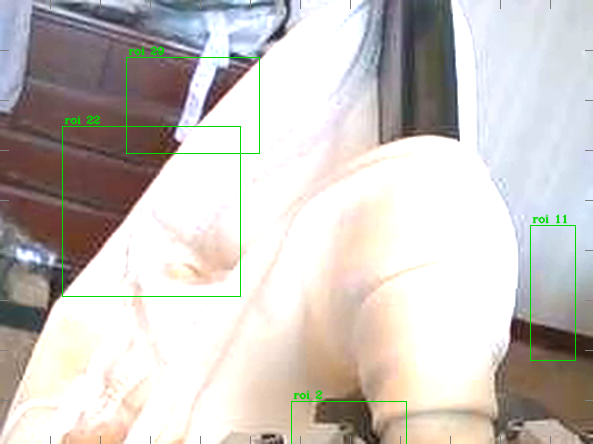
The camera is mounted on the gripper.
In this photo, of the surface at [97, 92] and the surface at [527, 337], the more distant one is the surface at [527, 337].
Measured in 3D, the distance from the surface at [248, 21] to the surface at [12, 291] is 1.10 meters.
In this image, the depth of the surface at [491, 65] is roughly 3.40 meters.
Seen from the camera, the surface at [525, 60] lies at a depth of 3.43 meters.
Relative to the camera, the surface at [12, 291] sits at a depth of 2.80 meters.
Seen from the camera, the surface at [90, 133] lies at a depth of 2.85 meters.
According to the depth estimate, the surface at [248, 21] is 2.84 meters from the camera.
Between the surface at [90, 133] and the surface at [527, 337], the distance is 2.03 meters.
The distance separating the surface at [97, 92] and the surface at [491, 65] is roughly 1.49 meters.
